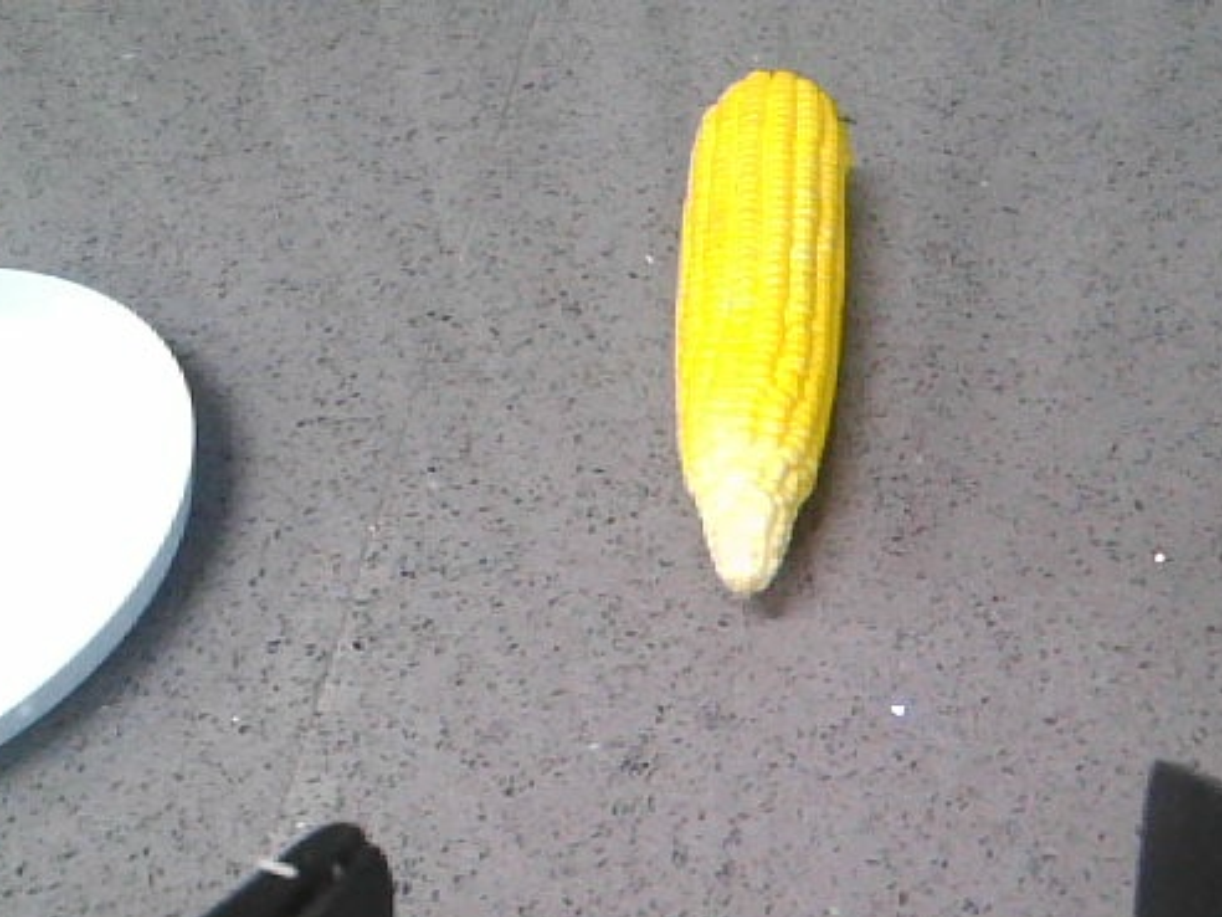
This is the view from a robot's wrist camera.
How far should the jaws open to grab the corn? I need it in centimeters. Tell me briefly.
4.7cm

The corn — depth? I need it in centimeters. Tell me briefly.
About 33.3cm from the camera.

